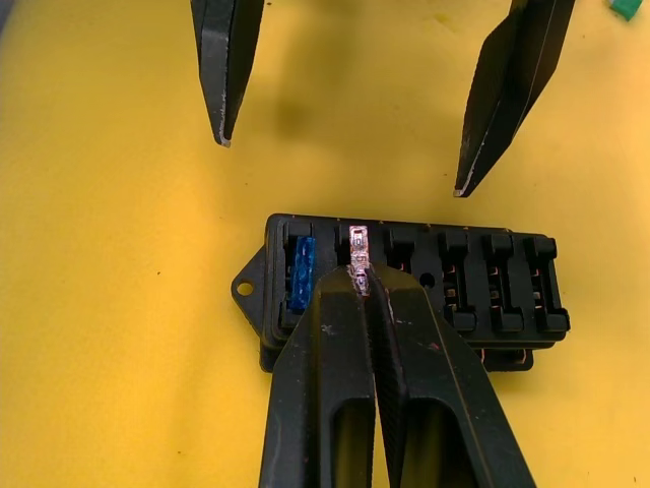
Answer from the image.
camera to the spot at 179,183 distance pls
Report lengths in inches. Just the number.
5.4
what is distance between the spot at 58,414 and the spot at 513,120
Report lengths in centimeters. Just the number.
15.5
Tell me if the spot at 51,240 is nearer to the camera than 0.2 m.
yes
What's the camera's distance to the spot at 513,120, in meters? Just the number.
0.115
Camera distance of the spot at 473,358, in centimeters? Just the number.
6.5
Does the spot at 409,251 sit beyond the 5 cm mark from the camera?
yes
